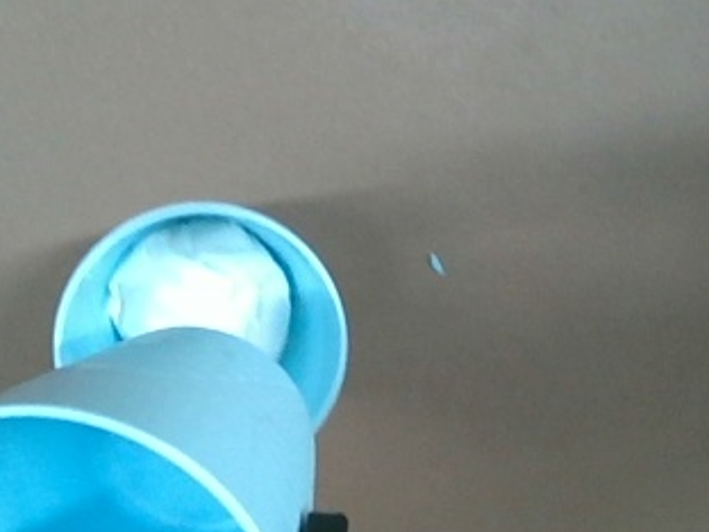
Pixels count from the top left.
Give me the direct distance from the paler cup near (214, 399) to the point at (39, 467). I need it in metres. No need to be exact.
0.06 m
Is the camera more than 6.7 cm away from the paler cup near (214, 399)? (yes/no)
yes
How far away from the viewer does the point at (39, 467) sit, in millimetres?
194 mm
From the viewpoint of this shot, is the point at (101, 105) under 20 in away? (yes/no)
yes
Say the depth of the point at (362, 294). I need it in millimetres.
323 mm
